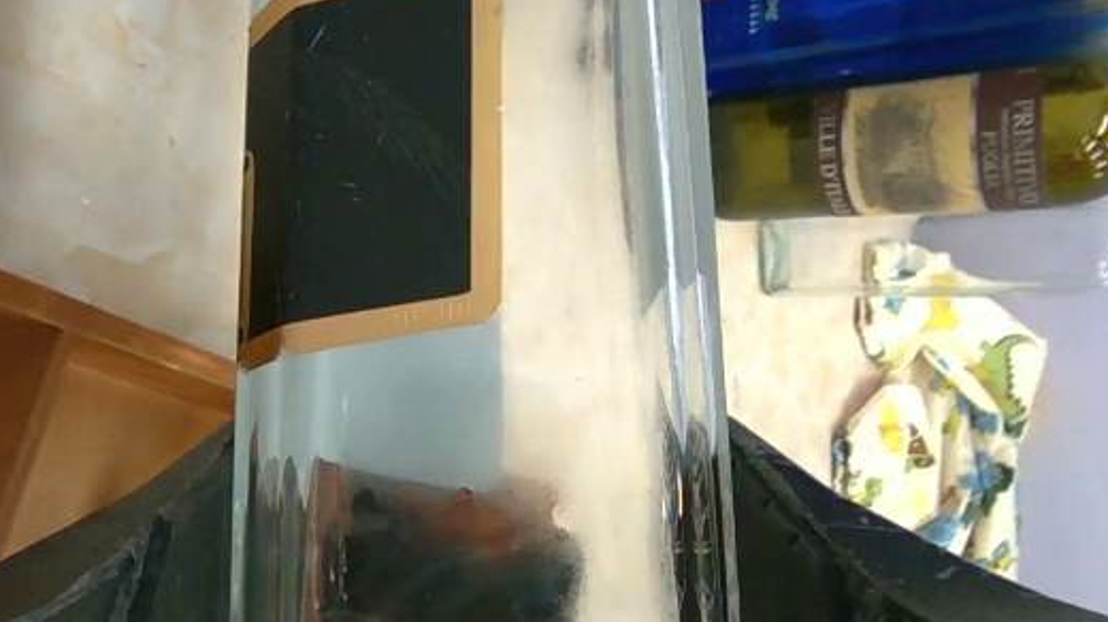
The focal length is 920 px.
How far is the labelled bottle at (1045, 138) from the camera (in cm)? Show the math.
Actual size ≈ 6.2 cm
Opposite edges: (1037, 67), (1053, 204)
Size in pixels = √((1053 − 1037)² + (204 − 67)²) = 138 px
Distance from the camera = focal length × actual size ÷ size in pixels = 920 × 6.2 ÷ 138 = 41.3 cm
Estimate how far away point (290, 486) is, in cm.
10.7
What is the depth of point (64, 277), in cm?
22.8
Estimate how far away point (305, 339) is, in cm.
10.9
